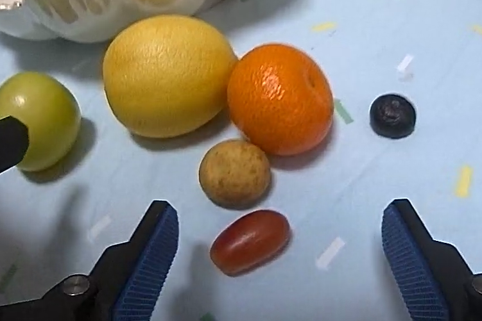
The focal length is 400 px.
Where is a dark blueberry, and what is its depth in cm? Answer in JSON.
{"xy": [393, 115], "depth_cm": 16.6}
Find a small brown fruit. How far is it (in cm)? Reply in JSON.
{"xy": [235, 173], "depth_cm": 14.2}
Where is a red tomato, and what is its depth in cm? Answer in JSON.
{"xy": [250, 241], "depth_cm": 12.9}
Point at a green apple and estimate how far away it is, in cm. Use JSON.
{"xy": [36, 120], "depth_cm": 14.8}
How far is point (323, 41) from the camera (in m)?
0.22
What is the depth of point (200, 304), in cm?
12.5
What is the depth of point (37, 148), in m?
0.15
